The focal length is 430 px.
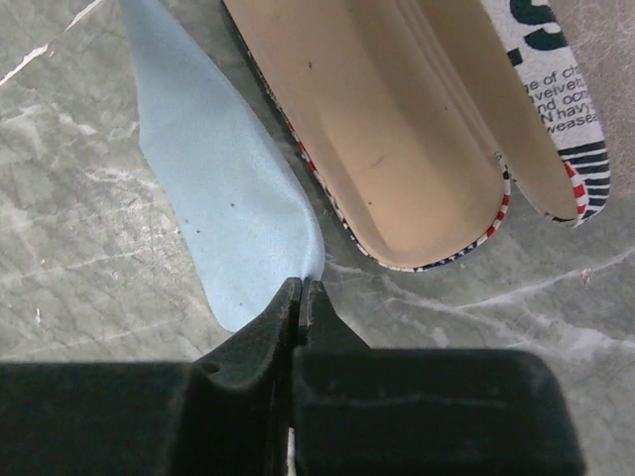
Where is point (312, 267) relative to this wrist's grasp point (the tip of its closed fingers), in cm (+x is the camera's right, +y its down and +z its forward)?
(0.2, -0.7, 0.9)

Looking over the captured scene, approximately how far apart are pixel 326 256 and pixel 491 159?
0.240ft

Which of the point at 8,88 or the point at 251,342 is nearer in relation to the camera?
the point at 251,342

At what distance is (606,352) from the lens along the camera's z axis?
0.17 metres

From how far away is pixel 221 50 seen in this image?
0.18 m

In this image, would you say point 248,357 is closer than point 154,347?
Yes

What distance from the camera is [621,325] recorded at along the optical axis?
0.16 meters

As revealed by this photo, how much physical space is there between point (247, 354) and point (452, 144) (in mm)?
123

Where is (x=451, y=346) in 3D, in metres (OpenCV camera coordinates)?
(0.054, 0.044, 0.172)

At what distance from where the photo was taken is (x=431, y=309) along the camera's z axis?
0.566ft

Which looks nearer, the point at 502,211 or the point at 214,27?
the point at 502,211

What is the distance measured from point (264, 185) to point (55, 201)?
10.1 cm

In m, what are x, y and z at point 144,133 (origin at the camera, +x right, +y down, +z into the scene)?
(-0.074, -0.045, 0.184)

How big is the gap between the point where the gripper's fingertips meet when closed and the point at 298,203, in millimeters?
32

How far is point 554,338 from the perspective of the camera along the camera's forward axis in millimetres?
167

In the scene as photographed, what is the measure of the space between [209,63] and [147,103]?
0.03 meters

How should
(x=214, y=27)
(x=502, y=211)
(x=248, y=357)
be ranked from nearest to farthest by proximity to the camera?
1. (x=248, y=357)
2. (x=502, y=211)
3. (x=214, y=27)

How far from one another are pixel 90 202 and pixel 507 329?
7.22 inches

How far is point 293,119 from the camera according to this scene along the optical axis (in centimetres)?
15.7

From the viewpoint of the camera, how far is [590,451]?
0.17m

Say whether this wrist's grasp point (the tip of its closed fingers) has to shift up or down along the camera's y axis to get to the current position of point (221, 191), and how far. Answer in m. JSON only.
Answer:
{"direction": "up", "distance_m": 0.036}

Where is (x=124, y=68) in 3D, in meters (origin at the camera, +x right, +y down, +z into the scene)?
(-0.083, -0.073, 0.184)

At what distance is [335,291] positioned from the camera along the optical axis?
17.7 centimetres

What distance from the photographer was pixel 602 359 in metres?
0.17

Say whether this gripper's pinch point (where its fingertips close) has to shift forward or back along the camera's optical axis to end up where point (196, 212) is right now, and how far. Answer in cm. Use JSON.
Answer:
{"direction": "forward", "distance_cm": 3.1}

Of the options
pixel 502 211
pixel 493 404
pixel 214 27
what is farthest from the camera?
pixel 214 27
